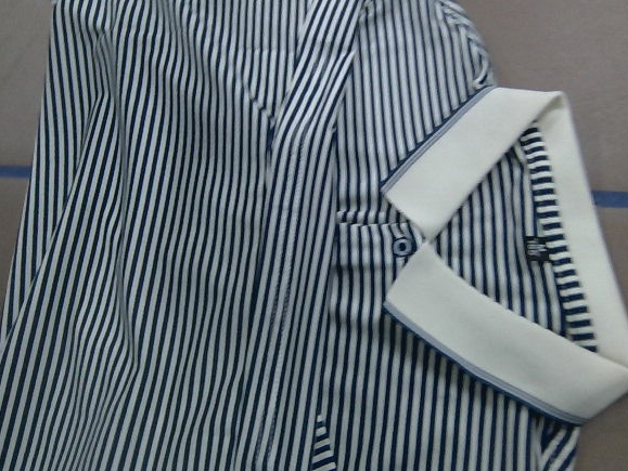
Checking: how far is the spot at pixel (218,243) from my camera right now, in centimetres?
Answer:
31.4 cm
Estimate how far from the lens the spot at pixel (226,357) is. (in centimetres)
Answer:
29.4 cm
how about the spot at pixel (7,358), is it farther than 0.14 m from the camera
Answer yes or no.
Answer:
Yes
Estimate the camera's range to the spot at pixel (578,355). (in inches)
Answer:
9.7 in
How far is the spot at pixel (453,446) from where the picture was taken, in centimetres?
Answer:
25.6 cm
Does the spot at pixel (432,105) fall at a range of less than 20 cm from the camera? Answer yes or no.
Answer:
No
